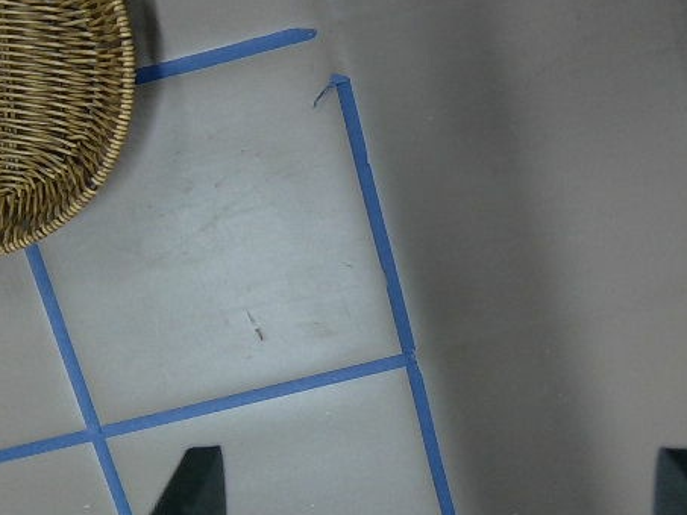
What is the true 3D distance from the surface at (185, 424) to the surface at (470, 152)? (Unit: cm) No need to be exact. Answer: 28
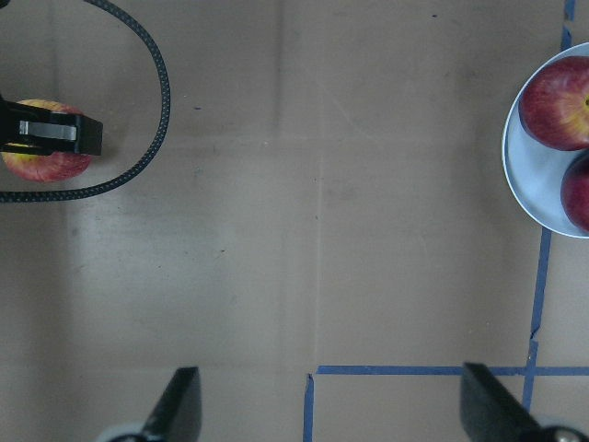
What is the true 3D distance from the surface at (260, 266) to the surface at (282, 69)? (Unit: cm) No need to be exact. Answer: 19
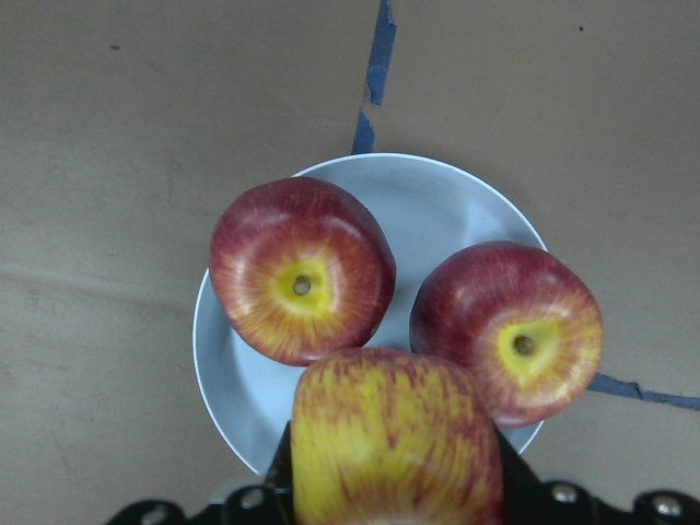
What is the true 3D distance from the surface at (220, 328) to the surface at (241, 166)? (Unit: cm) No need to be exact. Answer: 8
